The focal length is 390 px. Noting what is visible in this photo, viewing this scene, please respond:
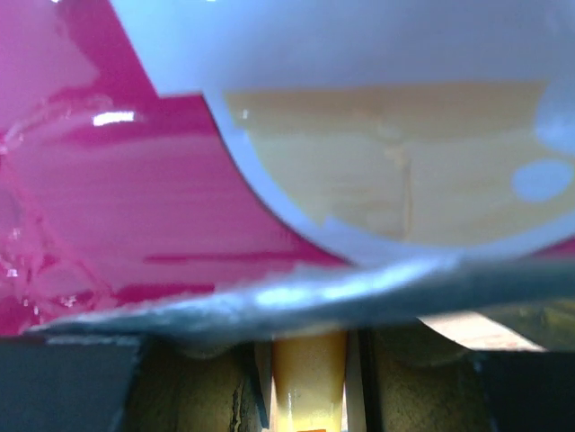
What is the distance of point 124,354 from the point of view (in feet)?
0.112

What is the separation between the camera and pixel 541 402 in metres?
0.029

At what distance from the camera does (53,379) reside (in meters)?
0.032

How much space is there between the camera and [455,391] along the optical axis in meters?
0.039

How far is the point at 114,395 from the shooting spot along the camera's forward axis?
0.104 feet

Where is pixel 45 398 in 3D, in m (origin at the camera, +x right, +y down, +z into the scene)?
(-0.019, 0.014, 0.031)

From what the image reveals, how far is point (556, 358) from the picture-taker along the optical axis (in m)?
0.033

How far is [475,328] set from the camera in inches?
9.06

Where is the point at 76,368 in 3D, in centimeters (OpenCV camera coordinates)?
(-1.7, 1.3, 3.3)

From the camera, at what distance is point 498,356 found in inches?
1.29

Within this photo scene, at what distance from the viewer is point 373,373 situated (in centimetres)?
7.1

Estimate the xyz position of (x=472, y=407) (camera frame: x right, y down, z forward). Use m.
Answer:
(0.018, 0.018, 0.036)
